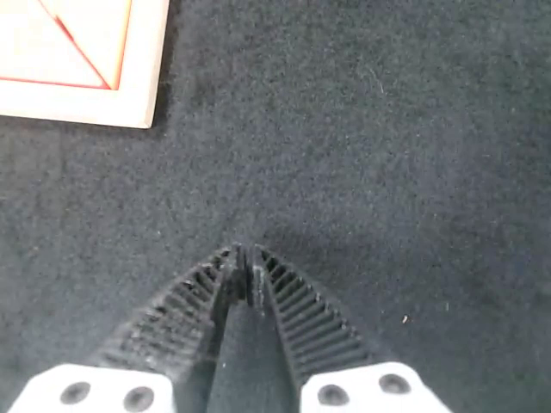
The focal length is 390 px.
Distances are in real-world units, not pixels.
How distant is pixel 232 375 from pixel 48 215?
0.09 metres

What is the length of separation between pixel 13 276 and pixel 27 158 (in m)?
0.04

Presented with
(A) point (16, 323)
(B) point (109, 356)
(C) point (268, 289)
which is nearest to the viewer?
(B) point (109, 356)

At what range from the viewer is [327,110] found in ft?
0.47

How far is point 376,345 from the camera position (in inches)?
3.41

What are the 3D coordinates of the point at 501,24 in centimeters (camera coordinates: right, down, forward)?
(8.5, -6.5, 14.4)

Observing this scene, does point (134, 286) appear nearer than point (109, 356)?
No

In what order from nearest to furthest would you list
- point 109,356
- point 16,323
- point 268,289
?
point 109,356
point 268,289
point 16,323

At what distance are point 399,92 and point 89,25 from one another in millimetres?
115

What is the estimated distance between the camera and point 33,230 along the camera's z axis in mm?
141

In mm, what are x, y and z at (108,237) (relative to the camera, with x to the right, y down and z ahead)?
(-58, 13, 140)

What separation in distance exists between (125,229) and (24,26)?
0.267 feet

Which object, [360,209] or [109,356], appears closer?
[109,356]

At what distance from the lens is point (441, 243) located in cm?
13.7

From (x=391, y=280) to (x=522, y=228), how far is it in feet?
0.16

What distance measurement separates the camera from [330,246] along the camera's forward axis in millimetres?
138

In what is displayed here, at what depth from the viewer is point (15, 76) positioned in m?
0.14

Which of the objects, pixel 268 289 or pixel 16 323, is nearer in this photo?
pixel 268 289

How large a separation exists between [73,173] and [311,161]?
3.40 inches

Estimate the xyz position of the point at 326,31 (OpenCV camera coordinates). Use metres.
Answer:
(0.021, -0.063, 0.145)

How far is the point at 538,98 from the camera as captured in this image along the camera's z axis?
0.14 meters

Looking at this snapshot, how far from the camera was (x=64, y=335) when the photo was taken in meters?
0.14

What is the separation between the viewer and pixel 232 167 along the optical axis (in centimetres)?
14.2
